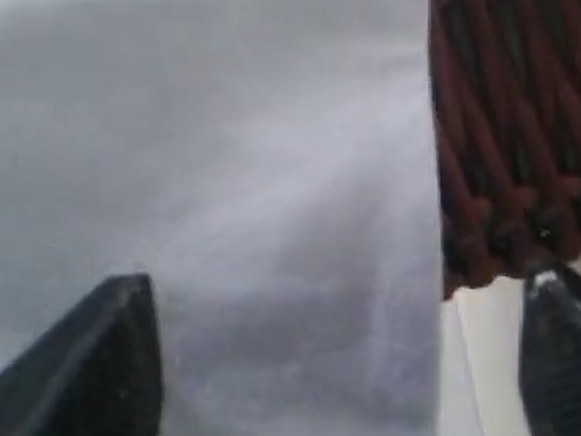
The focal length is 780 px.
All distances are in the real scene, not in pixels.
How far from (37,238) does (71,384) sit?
1.82 inches

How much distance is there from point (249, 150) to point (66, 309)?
0.133ft

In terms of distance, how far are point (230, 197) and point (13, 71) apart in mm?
42

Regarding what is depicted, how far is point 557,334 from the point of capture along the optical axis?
10.2cm

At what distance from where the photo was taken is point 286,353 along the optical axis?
14.8 cm

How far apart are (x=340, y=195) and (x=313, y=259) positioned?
0.013 m

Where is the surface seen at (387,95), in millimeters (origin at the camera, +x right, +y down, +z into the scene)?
(19, -24, 150)

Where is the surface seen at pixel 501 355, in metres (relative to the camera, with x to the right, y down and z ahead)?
(0.126, 0.081, 0.479)

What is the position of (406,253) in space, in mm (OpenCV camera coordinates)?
(22, 7, 148)

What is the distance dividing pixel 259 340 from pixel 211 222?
23 mm

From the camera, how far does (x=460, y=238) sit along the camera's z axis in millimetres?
151

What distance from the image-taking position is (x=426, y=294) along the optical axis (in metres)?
0.149

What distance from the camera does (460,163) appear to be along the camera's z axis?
159 millimetres

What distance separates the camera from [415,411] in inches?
6.13

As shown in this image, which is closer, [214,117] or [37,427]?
[37,427]

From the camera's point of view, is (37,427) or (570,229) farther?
(570,229)

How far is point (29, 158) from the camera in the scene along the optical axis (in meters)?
0.130

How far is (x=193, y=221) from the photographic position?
0.138 meters

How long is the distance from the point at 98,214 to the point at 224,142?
2.5 centimetres

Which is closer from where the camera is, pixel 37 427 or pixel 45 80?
pixel 37 427

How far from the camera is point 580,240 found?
17.0 cm
